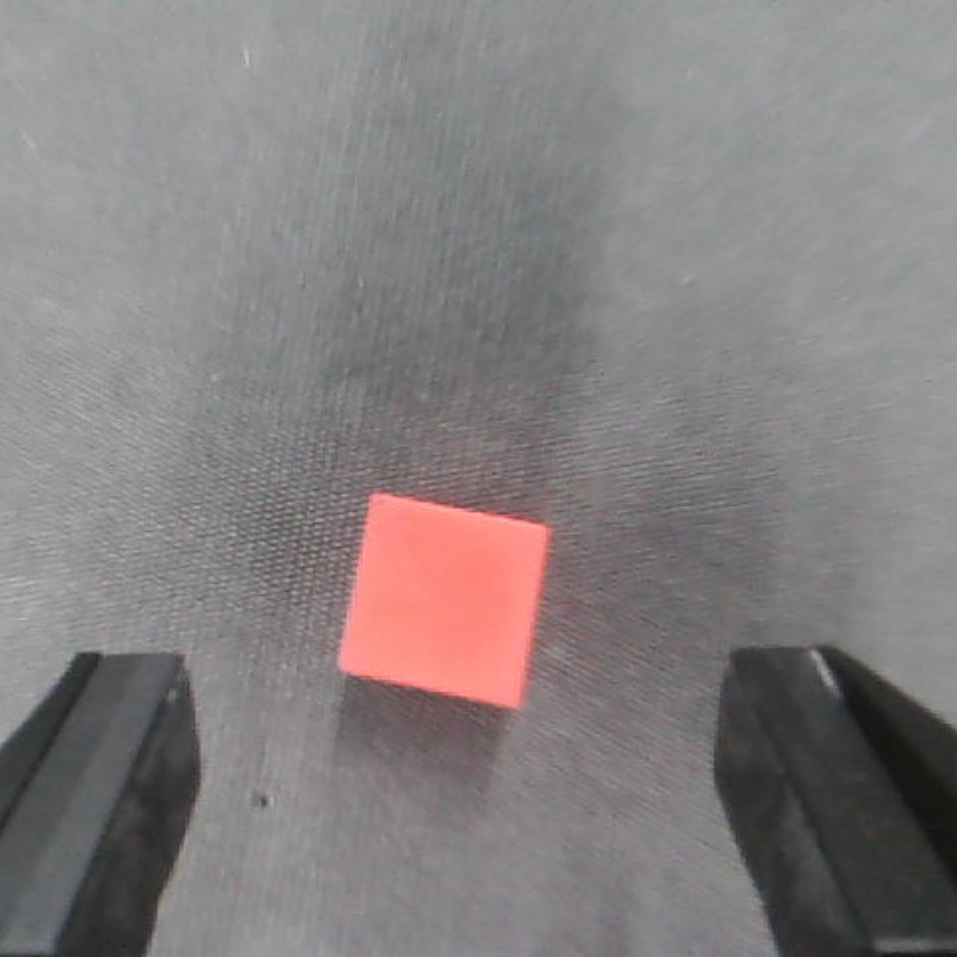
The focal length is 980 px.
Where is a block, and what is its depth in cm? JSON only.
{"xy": [447, 599], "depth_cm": 18.2}
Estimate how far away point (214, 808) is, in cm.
21.7
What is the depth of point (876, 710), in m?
0.097
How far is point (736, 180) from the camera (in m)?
0.226
